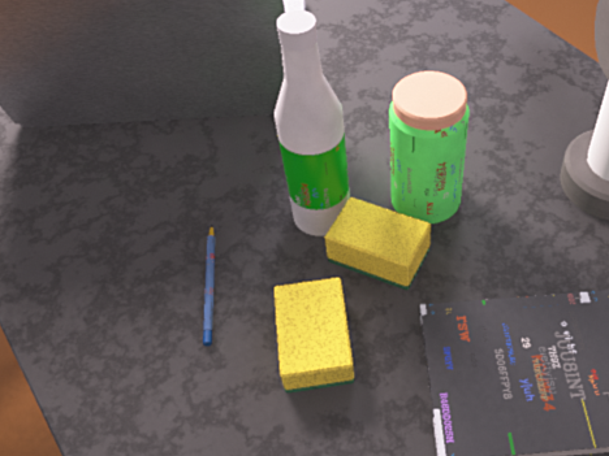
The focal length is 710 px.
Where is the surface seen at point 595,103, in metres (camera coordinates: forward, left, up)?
(0.802, -0.342, 0.148)

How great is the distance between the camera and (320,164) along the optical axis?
0.64 meters

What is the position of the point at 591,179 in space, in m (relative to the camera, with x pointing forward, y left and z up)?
(0.682, -0.287, 0.049)

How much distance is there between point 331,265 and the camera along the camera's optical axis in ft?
2.27

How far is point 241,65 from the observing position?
0.76 meters

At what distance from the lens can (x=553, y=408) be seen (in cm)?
55.5

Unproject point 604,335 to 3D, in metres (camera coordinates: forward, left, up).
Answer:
(0.591, -0.262, -0.095)

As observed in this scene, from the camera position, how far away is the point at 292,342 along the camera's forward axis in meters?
0.61

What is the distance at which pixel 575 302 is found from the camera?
0.62 m

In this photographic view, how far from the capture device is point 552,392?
0.56 metres

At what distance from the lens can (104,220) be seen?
0.76m

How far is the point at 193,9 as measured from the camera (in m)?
0.69

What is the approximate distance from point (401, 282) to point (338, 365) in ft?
0.37
